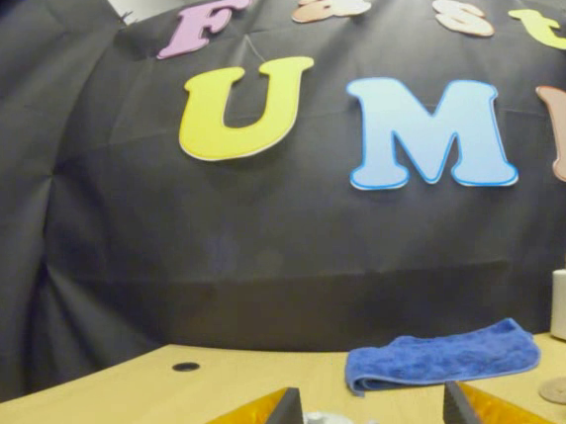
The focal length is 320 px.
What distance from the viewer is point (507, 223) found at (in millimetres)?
567

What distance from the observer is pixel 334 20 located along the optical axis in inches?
31.62

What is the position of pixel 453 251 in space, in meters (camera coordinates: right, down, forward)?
(0.349, 0.088, 0.588)

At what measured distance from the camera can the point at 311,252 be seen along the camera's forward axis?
0.660m

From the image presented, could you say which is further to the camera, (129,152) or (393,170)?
(129,152)

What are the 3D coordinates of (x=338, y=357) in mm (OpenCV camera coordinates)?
(104, 344, 600)

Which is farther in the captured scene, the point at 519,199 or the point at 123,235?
the point at 123,235

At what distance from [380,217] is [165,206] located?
0.505 meters

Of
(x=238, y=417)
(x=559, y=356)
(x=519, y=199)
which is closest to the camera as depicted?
(x=238, y=417)

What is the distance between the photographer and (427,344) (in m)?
0.513

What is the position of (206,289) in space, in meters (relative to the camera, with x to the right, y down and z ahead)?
(-0.184, 0.192, 0.706)

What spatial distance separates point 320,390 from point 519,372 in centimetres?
34.0

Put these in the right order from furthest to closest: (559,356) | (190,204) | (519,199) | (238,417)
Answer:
1. (190,204)
2. (519,199)
3. (559,356)
4. (238,417)

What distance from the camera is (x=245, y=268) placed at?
0.688m

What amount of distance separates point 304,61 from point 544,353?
3.127 feet

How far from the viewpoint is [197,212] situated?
731 millimetres

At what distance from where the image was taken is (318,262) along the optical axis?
65.4 cm

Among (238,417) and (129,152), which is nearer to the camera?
(238,417)

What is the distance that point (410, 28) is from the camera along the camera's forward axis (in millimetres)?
740

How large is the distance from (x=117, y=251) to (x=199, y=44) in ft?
2.404

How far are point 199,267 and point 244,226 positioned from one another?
15.2 cm

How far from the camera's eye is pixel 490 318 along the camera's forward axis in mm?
543

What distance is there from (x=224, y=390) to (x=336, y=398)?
19.7 centimetres
